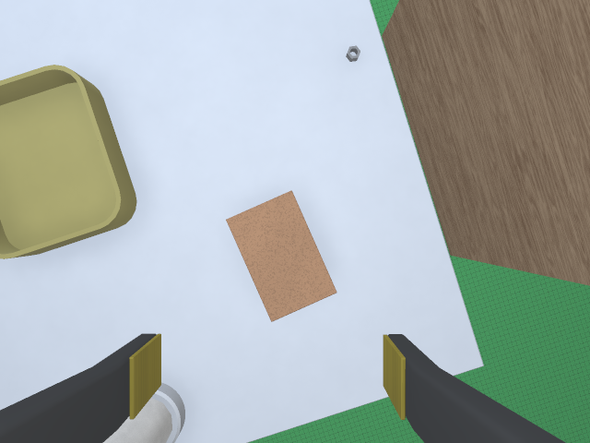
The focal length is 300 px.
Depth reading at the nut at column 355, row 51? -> Roughly 39.9 centimeters
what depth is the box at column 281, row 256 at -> Roughly 31.5 centimeters
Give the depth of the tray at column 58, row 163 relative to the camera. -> Roughly 39.5 centimeters
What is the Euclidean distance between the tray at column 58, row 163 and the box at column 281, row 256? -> Roughly 33.1 centimeters
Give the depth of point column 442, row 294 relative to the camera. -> Roughly 40.5 centimeters
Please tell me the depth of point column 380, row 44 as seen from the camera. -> Roughly 40.3 centimeters
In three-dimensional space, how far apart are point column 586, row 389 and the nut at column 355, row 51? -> Roughly 139.4 centimeters
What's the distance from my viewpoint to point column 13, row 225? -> Roughly 39.5 centimeters
